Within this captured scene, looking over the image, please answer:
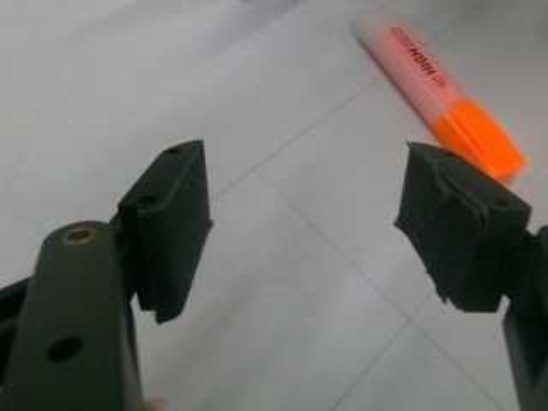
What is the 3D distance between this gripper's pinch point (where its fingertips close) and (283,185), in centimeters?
6.3

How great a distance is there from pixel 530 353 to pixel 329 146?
0.128 meters

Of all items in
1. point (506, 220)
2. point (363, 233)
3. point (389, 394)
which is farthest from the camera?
point (363, 233)

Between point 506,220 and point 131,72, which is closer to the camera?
point 506,220

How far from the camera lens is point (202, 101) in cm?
19.1

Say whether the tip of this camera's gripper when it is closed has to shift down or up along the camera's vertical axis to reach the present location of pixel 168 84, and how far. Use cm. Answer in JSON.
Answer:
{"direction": "up", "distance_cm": 5.9}

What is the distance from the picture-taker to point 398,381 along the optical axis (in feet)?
0.439

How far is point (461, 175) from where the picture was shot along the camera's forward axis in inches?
3.47

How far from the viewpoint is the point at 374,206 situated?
16.7 centimetres

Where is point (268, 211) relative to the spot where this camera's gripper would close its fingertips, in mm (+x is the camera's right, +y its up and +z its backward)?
(-9, -7, -56)

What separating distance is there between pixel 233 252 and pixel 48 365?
104mm

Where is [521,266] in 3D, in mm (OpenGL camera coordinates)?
(52, -13, -76)

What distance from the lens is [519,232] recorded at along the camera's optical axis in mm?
77

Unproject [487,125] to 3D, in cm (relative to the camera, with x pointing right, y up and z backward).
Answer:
(10.2, 3.8, -17.4)

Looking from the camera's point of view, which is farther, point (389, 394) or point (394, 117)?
point (394, 117)

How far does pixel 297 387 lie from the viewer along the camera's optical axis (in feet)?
0.431

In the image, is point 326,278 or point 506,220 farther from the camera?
point 326,278

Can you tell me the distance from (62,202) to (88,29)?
11.2 cm

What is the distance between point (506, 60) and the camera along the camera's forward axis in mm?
216

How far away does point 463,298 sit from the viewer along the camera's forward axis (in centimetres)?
8.4

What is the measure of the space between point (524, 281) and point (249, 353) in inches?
3.73

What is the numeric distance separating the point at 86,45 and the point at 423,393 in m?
0.234

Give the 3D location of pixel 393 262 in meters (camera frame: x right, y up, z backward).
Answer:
(0.050, -0.024, -0.155)

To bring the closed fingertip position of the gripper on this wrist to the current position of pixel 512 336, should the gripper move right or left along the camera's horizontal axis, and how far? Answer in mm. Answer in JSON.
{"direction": "right", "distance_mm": 42}

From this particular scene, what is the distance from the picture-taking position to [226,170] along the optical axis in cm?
17.3

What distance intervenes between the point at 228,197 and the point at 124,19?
134 millimetres

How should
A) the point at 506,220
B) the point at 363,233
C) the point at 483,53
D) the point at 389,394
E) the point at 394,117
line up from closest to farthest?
the point at 506,220, the point at 389,394, the point at 363,233, the point at 394,117, the point at 483,53
